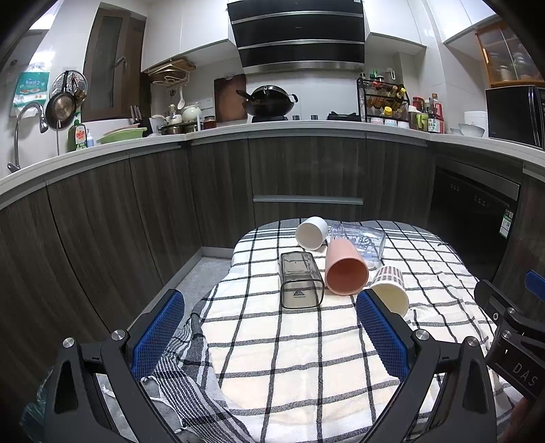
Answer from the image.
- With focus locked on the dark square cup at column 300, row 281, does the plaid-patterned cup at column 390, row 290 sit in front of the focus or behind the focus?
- in front of the focus
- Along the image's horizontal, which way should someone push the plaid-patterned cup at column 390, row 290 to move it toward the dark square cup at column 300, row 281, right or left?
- left
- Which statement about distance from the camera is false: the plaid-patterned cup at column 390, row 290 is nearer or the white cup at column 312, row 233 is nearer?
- the white cup is nearer
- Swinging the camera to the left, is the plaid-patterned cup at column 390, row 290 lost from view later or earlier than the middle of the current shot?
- earlier
